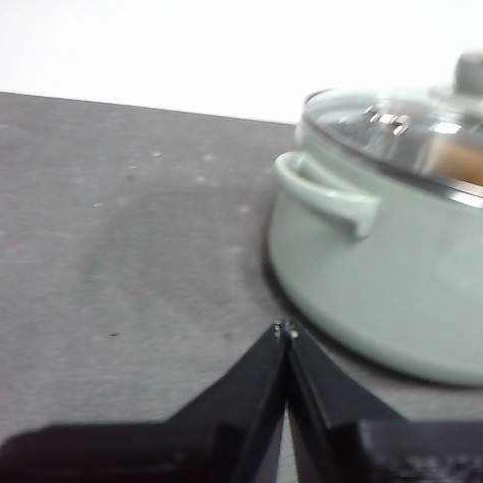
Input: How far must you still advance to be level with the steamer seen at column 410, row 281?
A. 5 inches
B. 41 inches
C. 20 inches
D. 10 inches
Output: A
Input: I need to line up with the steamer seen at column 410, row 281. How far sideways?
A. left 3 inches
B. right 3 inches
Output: B
